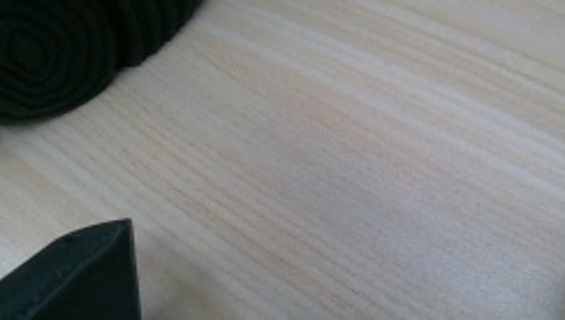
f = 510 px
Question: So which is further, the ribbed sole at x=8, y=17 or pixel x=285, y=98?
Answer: Pixel x=285, y=98

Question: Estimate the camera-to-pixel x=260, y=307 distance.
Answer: 0.100 m

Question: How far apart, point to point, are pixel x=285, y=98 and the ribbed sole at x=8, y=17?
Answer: 0.060 m

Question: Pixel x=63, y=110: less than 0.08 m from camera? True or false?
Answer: False

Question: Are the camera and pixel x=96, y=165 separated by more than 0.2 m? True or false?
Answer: False

